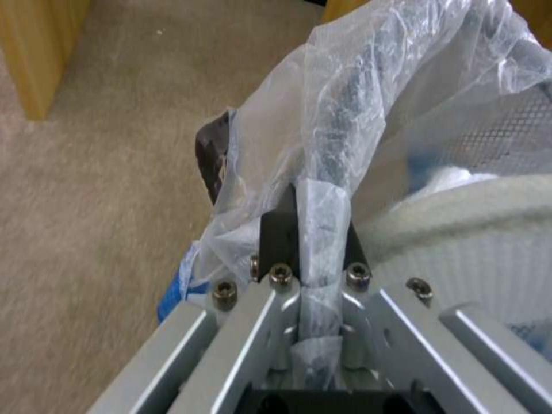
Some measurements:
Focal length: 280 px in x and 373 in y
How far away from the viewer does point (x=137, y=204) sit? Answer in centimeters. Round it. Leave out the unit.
46
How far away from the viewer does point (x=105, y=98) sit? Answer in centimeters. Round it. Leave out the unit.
56
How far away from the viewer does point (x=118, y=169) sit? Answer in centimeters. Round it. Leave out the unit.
49
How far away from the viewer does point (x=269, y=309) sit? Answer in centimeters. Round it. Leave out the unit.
9
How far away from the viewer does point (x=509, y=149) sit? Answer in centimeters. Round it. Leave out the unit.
16
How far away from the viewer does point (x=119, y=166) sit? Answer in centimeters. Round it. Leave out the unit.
49
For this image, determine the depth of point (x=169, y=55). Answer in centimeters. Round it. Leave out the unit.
69
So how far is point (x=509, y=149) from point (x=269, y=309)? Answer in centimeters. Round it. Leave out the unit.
16
